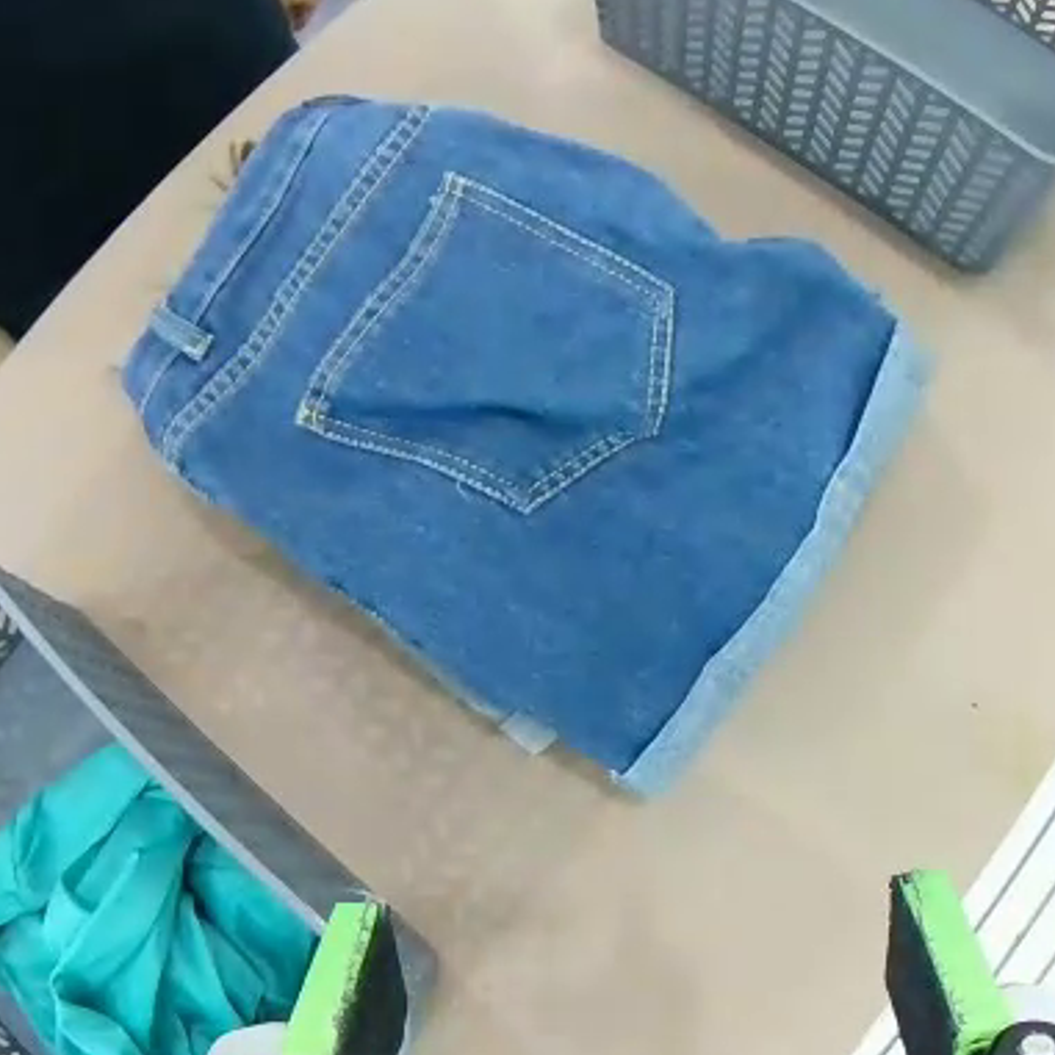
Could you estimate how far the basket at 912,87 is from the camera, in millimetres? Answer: 409mm, roughly.
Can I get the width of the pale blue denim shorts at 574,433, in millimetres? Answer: Close to 215mm.
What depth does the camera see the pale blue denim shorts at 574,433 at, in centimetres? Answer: Looks like 40.2cm.
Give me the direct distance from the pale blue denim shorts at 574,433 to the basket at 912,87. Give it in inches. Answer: 9.0in
